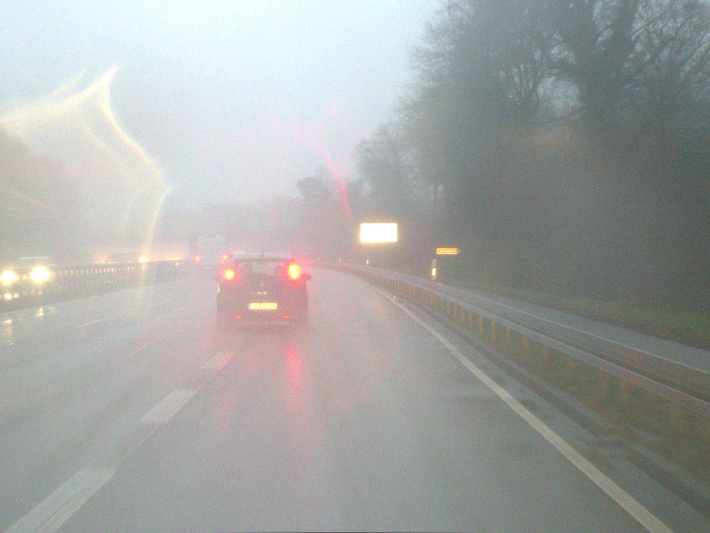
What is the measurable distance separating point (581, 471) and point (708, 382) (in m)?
6.06

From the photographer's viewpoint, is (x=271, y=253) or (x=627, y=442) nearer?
(x=627, y=442)

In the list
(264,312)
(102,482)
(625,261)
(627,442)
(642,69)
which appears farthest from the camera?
(642,69)

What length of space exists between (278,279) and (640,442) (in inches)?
570

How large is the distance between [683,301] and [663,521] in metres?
31.0

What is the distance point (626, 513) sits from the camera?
903cm

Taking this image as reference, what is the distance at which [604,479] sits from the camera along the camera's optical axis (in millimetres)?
10210

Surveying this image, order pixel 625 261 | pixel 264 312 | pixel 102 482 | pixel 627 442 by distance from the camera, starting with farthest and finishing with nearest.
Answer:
pixel 625 261 → pixel 264 312 → pixel 627 442 → pixel 102 482

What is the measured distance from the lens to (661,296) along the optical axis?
41.7 meters

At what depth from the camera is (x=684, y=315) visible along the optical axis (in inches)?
1364

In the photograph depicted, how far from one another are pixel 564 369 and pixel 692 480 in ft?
26.1

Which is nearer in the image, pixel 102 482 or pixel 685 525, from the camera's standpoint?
pixel 685 525

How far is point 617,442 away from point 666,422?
654 mm

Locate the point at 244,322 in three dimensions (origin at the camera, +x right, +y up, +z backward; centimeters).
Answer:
(-190, -96, -2614)

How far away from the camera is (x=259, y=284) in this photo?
26139 mm

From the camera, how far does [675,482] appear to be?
1014 centimetres

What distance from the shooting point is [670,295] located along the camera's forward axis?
39.8 metres

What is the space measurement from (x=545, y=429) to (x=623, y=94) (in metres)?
49.9

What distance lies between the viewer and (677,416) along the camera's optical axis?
13.3 meters

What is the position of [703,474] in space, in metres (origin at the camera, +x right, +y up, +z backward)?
(2.29, -1.36, -10.05)

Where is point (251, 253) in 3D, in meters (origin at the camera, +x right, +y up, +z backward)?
(-1.78, 0.22, -26.15)

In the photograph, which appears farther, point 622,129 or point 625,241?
point 622,129

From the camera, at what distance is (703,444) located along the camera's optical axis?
1123 cm
